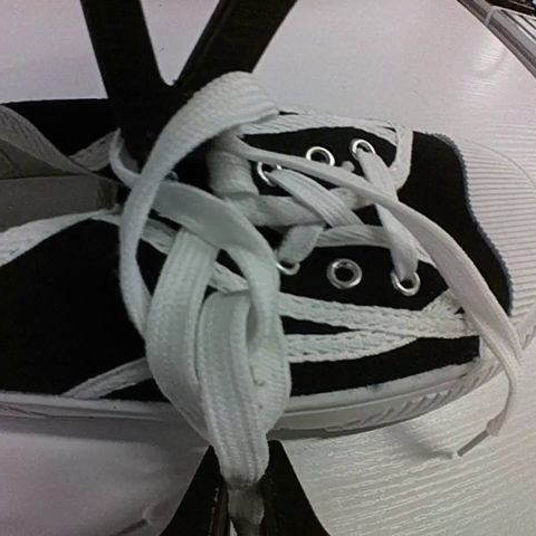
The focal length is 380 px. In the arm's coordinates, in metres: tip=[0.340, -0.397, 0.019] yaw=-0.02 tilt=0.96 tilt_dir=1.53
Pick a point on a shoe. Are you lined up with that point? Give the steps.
Shoe: pixel (24, 302)
Spot straight below the gripper: (246, 458)
Offset right in the picture ≈ -0.045 m
Offset up in the picture ≈ 0.025 m
Picture right, in the arm's axes = (cos(yaw), sin(yaw)) = (cos(-0.02), sin(-0.02)) = (1.000, -0.020)
Picture up, in the arm's axes = (-sin(yaw), cos(yaw)) = (0.020, 1.000)
Move = offset right × picture right + offset up × picture up = -0.045 × (1.000, -0.020) + 0.025 × (0.020, 1.000) = (-0.044, 0.026) m
Target = tip + move = (0.340, -0.397) + (-0.044, 0.026) = (0.296, -0.371) m
Length of the move = √((-0.044)² + 0.026²) = 0.051 m
Lined up (within 0.02 m)? 0.051 ≥ 0.02, so no
